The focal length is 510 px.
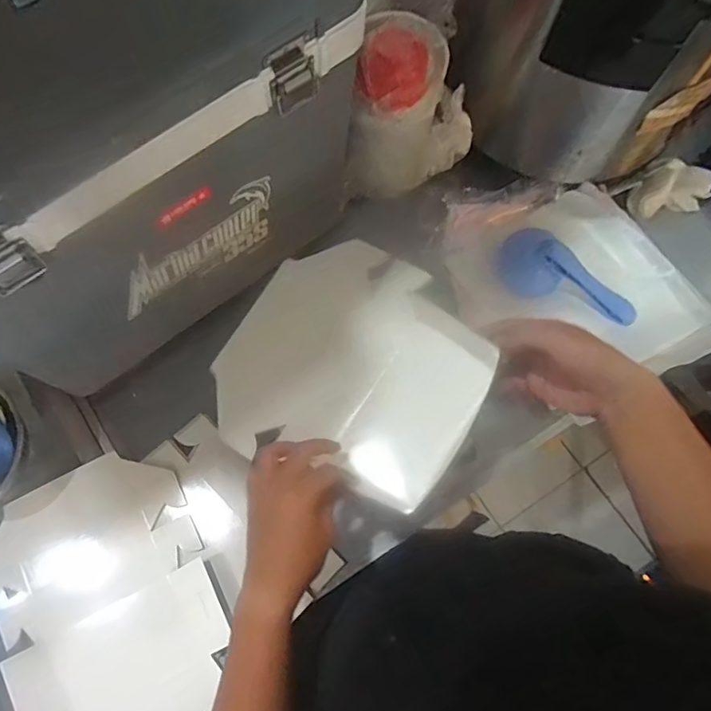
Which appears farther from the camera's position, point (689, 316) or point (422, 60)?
point (689, 316)

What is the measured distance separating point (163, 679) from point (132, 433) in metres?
0.318

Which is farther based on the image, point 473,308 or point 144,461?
point 473,308

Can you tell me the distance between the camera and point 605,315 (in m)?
0.759

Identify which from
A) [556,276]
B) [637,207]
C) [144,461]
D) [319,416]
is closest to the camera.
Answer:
[319,416]

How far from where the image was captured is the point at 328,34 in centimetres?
48.1

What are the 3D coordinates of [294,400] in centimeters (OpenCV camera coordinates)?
(-7.0, 5.2, 57.4)

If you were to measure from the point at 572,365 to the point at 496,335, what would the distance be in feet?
0.234

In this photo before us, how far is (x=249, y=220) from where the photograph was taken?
2.029 ft

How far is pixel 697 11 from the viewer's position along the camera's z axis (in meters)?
0.519

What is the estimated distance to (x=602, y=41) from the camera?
0.553 m

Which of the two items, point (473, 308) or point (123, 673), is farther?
point (473, 308)

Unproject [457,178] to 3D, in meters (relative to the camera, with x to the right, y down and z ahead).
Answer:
(0.141, -0.246, 0.765)

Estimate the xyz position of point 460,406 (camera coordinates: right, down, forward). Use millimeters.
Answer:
(108, 56, 546)

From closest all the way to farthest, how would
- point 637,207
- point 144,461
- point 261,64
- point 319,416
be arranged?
point 261,64, point 319,416, point 144,461, point 637,207

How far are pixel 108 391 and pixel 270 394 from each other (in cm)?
29.6

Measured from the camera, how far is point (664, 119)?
2.290 ft

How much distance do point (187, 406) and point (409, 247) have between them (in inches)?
15.48

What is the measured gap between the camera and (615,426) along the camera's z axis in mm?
469

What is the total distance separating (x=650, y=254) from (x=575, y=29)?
351 mm

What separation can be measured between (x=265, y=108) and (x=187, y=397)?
1.308ft

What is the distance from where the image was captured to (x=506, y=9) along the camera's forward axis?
27.04 inches

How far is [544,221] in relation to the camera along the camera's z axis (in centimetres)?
82.5
